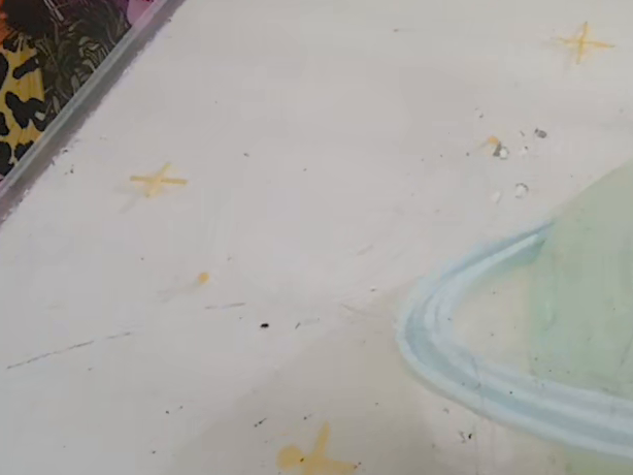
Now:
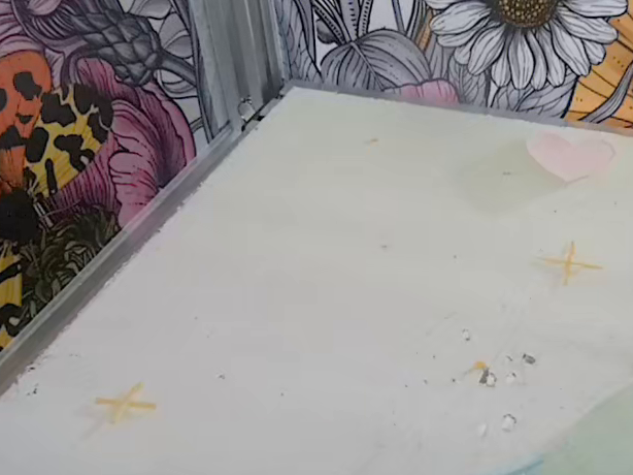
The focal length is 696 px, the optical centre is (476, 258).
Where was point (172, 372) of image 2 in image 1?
[198, 151]
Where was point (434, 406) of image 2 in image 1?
[449, 177]
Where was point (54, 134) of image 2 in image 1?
out of view
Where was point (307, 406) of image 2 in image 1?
[329, 179]
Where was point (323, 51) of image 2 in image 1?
out of view
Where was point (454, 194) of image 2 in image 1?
out of view
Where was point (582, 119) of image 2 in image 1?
out of view
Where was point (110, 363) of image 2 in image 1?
[138, 145]
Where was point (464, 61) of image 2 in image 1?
out of view
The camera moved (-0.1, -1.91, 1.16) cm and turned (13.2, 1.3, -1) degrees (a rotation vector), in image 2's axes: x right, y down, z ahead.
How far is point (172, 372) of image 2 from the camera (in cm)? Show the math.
In image 1: (198, 151)
Lens distortion: small, but non-square pixels can throw off triangulation
Depth by eye ~ 27.8 cm
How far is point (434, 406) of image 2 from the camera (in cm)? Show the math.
In image 1: (449, 177)
Lens distortion: small, but non-square pixels can throw off triangulation
Depth by eye ~ 26.8 cm
